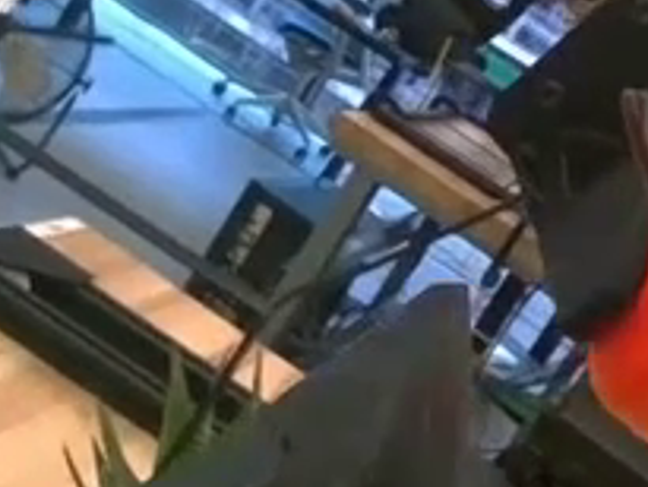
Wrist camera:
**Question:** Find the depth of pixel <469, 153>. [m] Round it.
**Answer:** 2.10 meters

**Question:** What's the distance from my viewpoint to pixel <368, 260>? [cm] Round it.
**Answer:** 256 centimeters

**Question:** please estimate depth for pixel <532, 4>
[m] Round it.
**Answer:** 0.21 meters

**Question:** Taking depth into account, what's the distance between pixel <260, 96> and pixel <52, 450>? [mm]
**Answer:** 3743 millimeters

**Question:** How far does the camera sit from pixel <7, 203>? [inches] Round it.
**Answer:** 116 inches

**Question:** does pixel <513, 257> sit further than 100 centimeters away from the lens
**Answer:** yes

